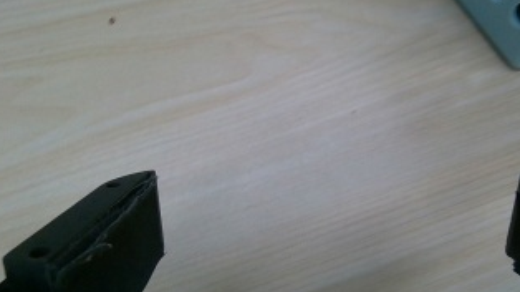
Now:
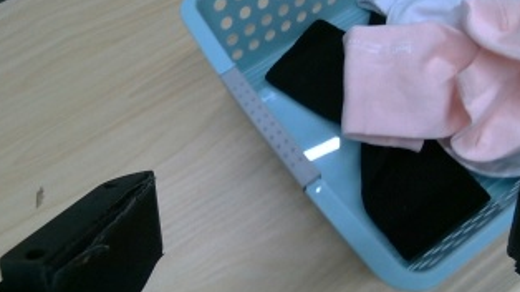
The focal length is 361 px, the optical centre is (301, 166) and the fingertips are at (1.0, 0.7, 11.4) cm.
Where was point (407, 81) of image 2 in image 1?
out of view
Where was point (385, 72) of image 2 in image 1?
out of view
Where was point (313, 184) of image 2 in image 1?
out of view
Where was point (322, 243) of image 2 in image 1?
[430, 14]
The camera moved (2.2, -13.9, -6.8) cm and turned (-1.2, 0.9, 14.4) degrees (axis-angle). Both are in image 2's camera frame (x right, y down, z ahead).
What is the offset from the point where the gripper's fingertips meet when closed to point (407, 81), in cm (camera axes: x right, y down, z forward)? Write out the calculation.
In image 1: out of view, so can't triangulate
Estimated depth ≈ 23.3 cm
Right of the camera = (x - centre x) × depth / focal length = (407 - 301) × 23.3 / 361 = 6.8 cm
Down from the camera = (y - centre y) × depth / focal length = (81 - 166) × 23.3 / 361 = -5.5 cm
From the fingertips = (right, down, depth) - fingertips = (6.8, -5.5, 23.3) - (1.0, 0.7, 11.4) = (5.8, -6.2, 11.9) cm
Between the fingers? no
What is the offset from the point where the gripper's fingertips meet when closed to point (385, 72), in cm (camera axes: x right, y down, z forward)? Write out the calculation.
In image 1: out of view, so can't triangulate
Estimated depth ≈ 23.6 cm
Right of the camera = (x - centre x) × depth / focal length = (385 - 301) × 23.6 / 361 = 5.5 cm
Down from the camera = (y - centre y) × depth / focal length = (72 - 166) × 23.6 / 361 = -6.1 cm
From the fingertips = (right, down, depth) - fingertips = (5.5, -6.1, 23.6) - (1.0, 0.7, 11.4) = (4.5, -6.8, 12.2) cm
Between the fingers? no
